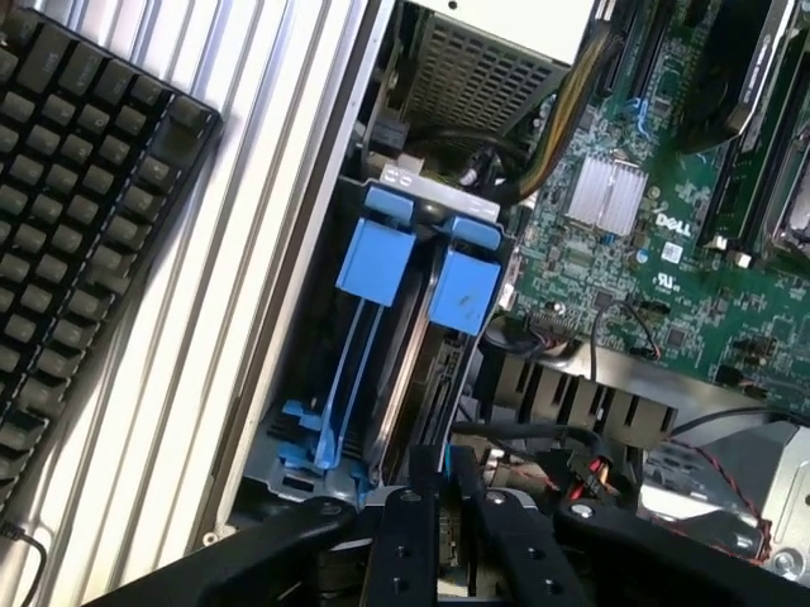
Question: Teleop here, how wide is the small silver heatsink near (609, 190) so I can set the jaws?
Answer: 2 inches or so.

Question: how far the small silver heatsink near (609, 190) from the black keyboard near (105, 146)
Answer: ~12 inches

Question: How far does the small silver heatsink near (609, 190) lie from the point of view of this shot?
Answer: 13 inches or so.

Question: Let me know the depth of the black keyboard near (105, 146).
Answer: About 11 inches from the camera.

